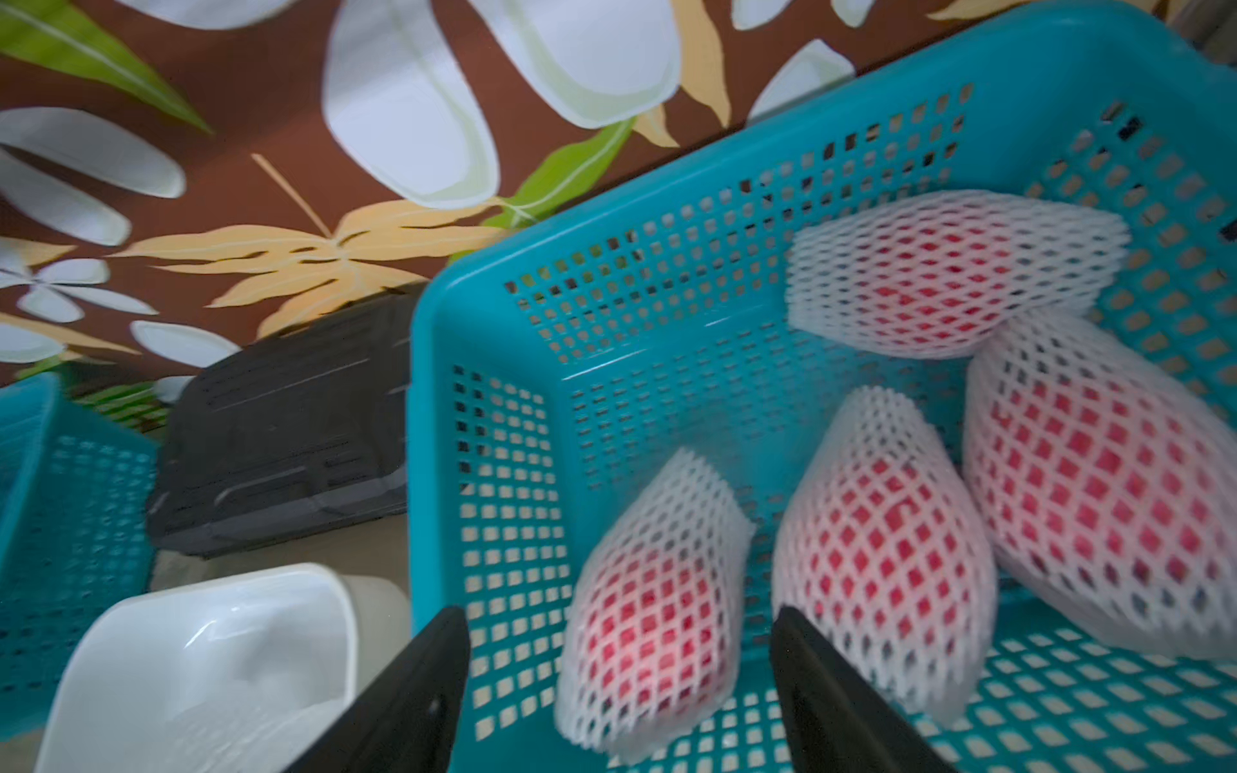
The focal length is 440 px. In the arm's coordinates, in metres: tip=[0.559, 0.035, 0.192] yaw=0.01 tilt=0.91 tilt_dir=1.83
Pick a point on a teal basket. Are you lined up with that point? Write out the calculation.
Teal basket: pixel (607, 344)
Going straight down, the gripper lands at: (690, 611)
Offset right in the image ≈ -0.054 m
Offset up in the image ≈ 0.151 m
Image right, in the arm's axes = (cos(yaw), sin(yaw)) = (cos(0.01), sin(0.01)) = (1.000, 0.010)
Image up, in the arm's axes = (-sin(yaw), cos(yaw)) = (-0.010, 1.000)
Move = offset right × image right + offset up × image up = -0.054 × (1.000, 0.010) + 0.151 × (-0.010, 1.000) = (-0.056, 0.150) m
Target = tip + move = (0.559, 0.035) + (-0.056, 0.150) = (0.503, 0.185) m
Distance to move = √((-0.056)² + 0.150²) = 0.160 m
Lined up (within 0.02 m)? 0.160 ≥ 0.02, so no
